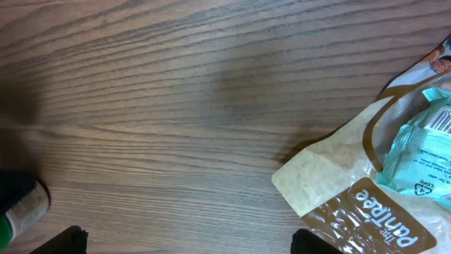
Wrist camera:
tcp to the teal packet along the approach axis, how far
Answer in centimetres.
8.2 cm
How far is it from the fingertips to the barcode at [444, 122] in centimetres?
18.9 cm
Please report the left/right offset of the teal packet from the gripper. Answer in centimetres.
right: 15.1 cm
